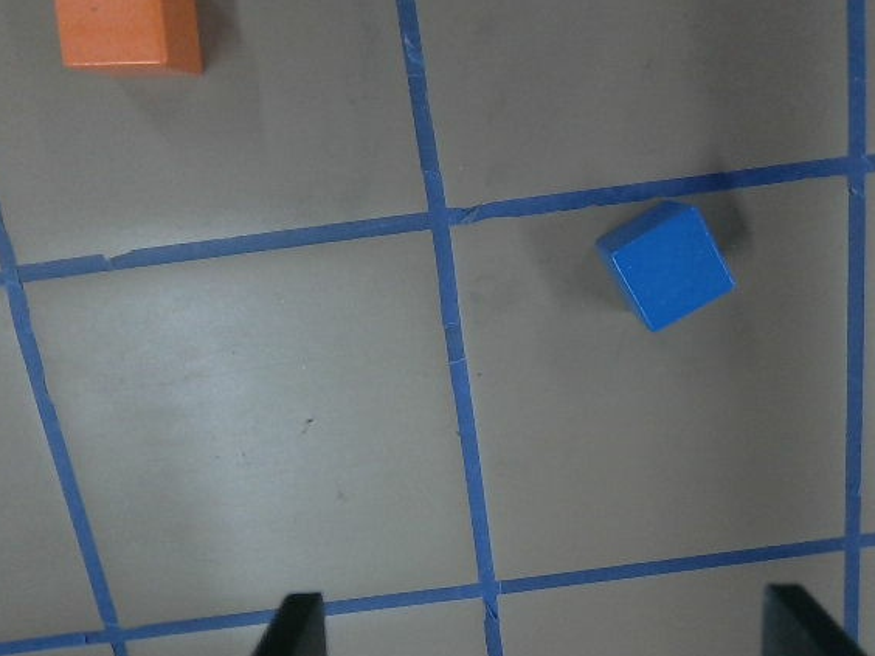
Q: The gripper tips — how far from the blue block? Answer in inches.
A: The blue block lies roughly 9.5 inches from the fingertips.
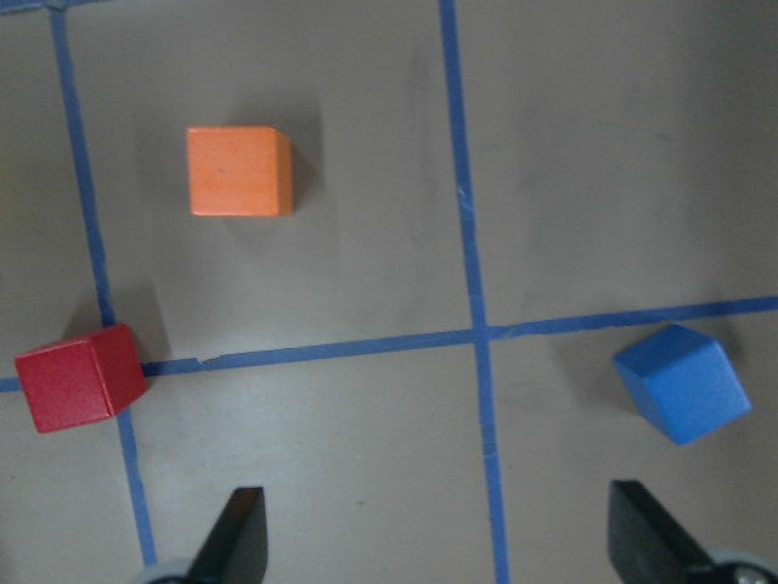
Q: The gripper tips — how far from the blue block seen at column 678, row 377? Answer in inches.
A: The blue block seen at column 678, row 377 lies roughly 9.0 inches from the fingertips.
